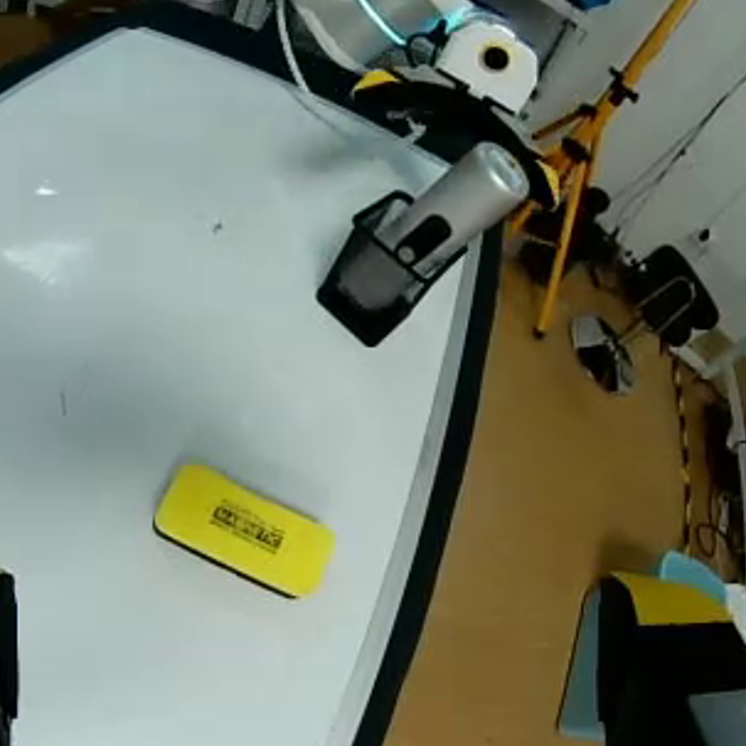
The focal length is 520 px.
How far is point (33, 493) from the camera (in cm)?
29.6
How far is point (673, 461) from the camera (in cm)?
171.5
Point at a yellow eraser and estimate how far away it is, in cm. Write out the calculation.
Location: (237, 530)
Endpoints: (165, 493), (323, 570)
Apparent size = √((323 - 165)² + (570 - 493)²) = 176 px
True size ≈ 10.9 cm
Distance from the camera = focal length × true size / apparent size = 520 × 10.9 / 176 = 32.2 cm
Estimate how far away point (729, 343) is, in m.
2.424
